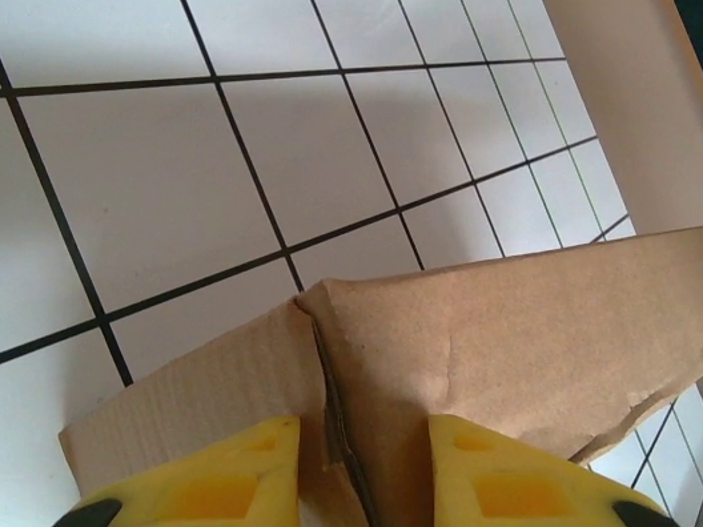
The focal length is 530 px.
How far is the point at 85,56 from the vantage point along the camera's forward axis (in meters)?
0.236

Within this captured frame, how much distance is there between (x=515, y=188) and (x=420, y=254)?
158 millimetres

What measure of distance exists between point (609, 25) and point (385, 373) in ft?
2.288

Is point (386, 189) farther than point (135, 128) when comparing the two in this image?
Yes

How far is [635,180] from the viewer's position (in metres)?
0.661

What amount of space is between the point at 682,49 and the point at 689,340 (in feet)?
1.828

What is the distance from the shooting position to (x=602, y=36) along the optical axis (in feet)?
2.104

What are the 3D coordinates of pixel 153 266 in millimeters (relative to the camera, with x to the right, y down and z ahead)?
(-88, 1, 233)

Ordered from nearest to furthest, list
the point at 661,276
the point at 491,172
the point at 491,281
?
1. the point at 491,281
2. the point at 661,276
3. the point at 491,172

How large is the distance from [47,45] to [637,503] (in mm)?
263

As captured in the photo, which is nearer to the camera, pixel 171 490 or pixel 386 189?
pixel 171 490

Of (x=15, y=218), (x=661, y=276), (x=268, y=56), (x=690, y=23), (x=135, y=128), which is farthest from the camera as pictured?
(x=690, y=23)

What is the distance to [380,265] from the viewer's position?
327 mm

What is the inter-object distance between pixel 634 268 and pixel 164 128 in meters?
0.211

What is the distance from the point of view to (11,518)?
18.0 cm

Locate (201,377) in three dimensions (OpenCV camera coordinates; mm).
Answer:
(-34, 25, 118)

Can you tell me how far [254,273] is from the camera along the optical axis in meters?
0.267

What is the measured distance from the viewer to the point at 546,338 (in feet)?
0.413

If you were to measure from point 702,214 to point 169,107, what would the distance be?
63.1 centimetres

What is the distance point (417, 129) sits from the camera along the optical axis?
0.387 metres

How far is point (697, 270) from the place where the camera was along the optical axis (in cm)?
20.6

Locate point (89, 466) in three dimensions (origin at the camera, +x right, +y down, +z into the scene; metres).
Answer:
(-0.090, 0.070, 0.181)

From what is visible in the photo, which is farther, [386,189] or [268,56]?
[386,189]
